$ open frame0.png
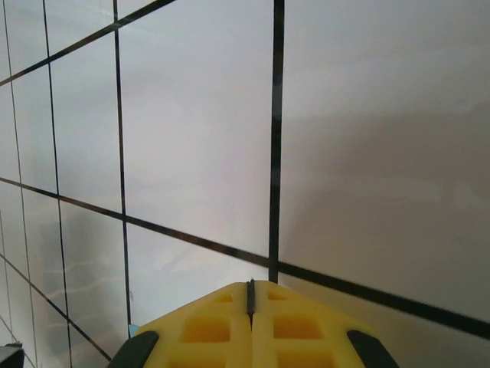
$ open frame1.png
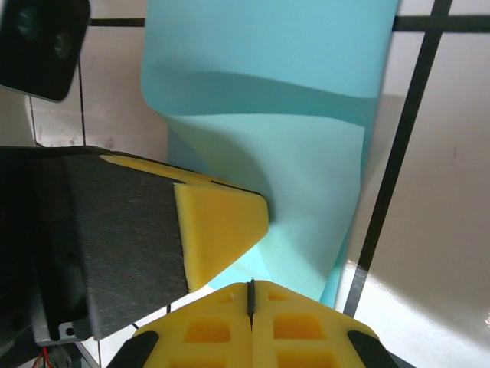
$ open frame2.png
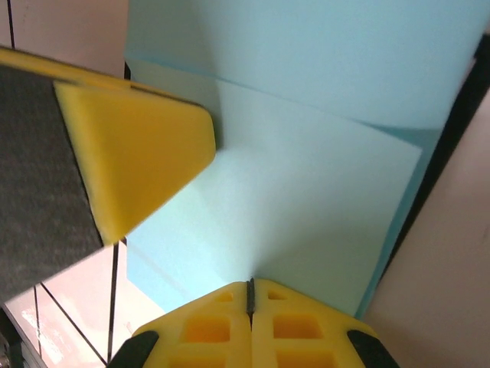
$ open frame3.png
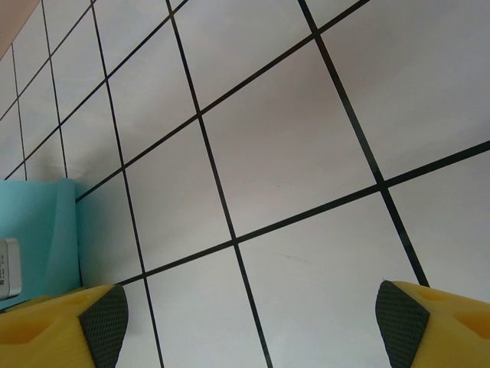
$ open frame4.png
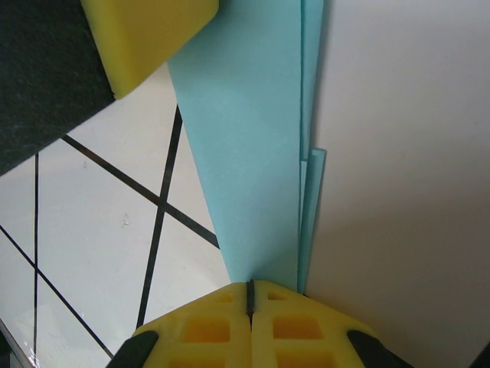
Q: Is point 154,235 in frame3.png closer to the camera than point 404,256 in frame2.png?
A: nope
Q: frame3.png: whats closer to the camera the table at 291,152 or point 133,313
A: the table at 291,152
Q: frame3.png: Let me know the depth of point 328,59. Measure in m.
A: 0.178 meters
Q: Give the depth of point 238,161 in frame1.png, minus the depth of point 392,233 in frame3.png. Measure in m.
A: -0.026 meters
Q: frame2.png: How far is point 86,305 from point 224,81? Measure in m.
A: 0.166 meters
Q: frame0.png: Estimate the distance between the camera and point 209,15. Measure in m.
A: 0.111 meters
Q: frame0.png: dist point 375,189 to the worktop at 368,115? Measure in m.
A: 0.019 meters
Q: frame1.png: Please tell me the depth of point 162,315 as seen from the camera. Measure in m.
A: 0.196 meters
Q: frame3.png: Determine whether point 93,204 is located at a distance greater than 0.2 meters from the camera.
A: yep
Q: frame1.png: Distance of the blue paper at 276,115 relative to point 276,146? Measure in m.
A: 0.011 meters
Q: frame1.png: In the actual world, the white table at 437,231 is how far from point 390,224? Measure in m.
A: 0.012 meters
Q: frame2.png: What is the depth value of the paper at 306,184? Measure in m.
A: 0.077 meters
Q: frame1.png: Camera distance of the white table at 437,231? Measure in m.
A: 0.085 meters
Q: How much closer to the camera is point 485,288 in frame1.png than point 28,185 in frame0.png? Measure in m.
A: 0.197 meters
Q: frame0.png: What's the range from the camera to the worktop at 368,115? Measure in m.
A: 0.078 meters
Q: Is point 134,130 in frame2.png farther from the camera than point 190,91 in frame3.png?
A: nope
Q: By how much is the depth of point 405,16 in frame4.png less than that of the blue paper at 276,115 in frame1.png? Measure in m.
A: 0.050 meters
